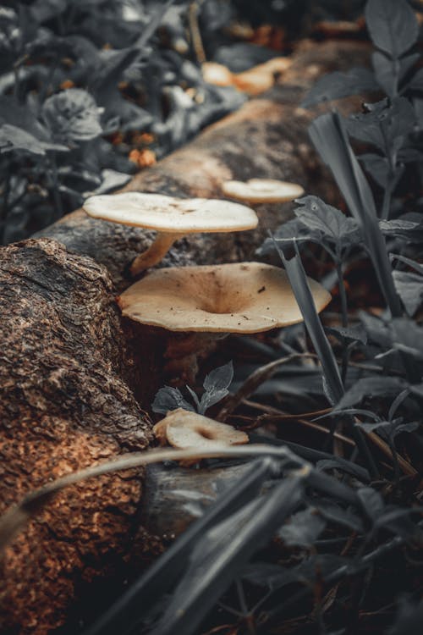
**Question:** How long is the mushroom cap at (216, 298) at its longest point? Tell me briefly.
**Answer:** Around 3.1 inches, longest side.

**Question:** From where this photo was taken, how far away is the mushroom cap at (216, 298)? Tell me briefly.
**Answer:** 12.7 inches.

